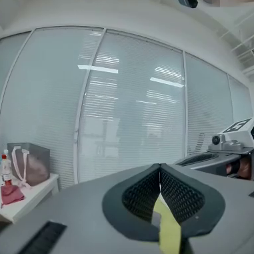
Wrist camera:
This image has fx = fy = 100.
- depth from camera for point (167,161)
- 95.3 cm
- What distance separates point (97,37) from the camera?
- 90.1 cm
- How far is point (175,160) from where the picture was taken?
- 95.1 cm
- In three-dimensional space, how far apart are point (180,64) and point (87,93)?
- 109.8 cm
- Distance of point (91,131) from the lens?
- 90.2 cm
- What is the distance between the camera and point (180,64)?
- 95.7 cm
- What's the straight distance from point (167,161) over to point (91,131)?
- 77.9 cm
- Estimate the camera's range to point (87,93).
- 89.8 cm
